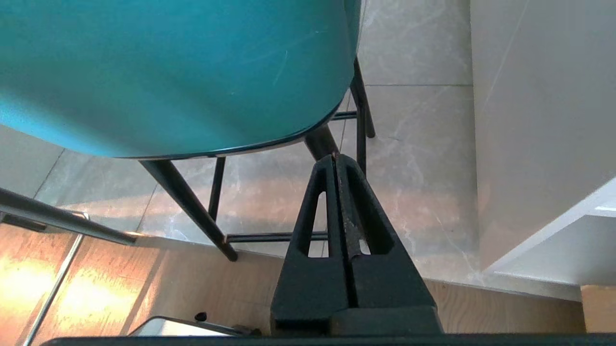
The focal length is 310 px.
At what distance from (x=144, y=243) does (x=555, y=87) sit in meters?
1.057

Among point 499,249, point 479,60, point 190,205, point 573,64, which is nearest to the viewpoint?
point 573,64

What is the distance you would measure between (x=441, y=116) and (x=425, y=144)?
117 millimetres

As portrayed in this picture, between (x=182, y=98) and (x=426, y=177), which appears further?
(x=426, y=177)

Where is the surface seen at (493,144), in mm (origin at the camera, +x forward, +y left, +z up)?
(613, -367, 61)

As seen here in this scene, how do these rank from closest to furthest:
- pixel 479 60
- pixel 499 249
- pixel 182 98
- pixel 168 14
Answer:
pixel 168 14 → pixel 182 98 → pixel 499 249 → pixel 479 60

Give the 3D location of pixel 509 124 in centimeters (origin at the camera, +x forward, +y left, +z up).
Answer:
(53.1, -34.6, 8.8)

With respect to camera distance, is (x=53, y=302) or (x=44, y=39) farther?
(x=53, y=302)

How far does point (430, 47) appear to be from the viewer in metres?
1.088

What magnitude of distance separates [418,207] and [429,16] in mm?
782

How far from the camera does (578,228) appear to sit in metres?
0.605

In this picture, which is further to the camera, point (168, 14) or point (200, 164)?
point (200, 164)

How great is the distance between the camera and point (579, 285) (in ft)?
1.852

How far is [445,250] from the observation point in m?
0.760

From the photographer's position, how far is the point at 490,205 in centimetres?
59.9

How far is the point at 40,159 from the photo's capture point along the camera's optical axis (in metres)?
1.169

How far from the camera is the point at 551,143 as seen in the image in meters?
0.367

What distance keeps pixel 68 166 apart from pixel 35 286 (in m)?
0.452

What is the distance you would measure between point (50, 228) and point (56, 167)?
267mm

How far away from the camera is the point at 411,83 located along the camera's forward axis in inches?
40.68

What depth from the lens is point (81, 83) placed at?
0.706 ft

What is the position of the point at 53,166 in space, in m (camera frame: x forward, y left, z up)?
(1.209, 1.013, 0.034)

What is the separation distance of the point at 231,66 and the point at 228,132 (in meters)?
0.098
